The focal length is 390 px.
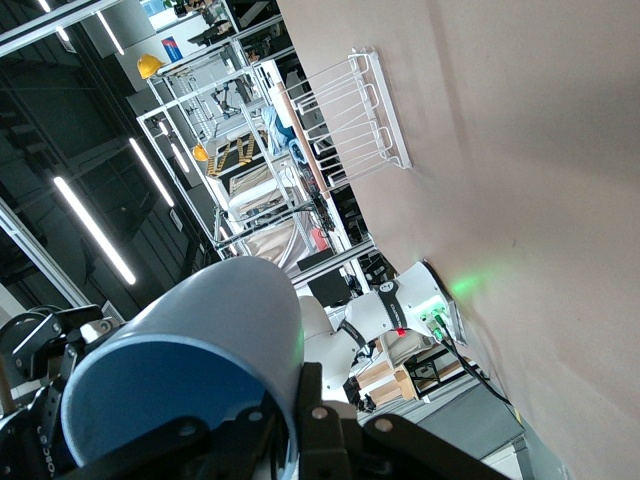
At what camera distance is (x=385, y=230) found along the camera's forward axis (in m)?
1.311

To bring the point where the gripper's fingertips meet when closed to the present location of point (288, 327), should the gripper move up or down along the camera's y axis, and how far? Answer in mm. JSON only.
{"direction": "up", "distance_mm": 26}

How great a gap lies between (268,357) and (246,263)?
6.0 cm

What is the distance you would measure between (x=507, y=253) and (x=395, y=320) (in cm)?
45.4

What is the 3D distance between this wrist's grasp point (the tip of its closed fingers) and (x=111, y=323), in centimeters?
26.9

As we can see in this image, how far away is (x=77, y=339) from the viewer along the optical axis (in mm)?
340

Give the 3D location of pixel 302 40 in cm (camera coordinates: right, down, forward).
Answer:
(-6.3, -63.5, 121.5)

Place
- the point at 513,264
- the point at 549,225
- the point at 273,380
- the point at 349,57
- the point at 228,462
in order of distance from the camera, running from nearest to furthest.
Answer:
the point at 228,462 < the point at 273,380 < the point at 549,225 < the point at 513,264 < the point at 349,57

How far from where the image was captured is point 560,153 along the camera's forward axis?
365 millimetres

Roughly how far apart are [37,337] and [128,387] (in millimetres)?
264

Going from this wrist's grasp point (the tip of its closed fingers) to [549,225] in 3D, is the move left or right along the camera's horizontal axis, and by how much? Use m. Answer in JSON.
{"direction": "right", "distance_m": 0.266}

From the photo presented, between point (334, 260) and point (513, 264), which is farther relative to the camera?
point (334, 260)

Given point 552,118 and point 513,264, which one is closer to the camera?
point 552,118

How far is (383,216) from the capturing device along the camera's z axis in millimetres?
1248

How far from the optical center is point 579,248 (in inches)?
15.69

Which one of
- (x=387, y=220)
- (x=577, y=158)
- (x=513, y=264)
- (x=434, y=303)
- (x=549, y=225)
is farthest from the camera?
(x=387, y=220)

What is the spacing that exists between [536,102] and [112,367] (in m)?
0.403

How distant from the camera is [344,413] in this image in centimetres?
12.8

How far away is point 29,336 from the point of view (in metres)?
0.346

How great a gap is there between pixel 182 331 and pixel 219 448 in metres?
0.035

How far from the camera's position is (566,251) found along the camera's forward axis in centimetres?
42.3

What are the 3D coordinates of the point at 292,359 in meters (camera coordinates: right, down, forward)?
(-0.011, 0.043, 0.141)

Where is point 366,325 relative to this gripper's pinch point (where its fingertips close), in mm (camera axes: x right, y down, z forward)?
(118, 145, 779)

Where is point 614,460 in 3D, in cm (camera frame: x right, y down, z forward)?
(40.4, 30.3, 53.3)

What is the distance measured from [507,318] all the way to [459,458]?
63.9 cm

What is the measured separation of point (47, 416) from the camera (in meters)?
0.298

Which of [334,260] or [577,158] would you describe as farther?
[334,260]
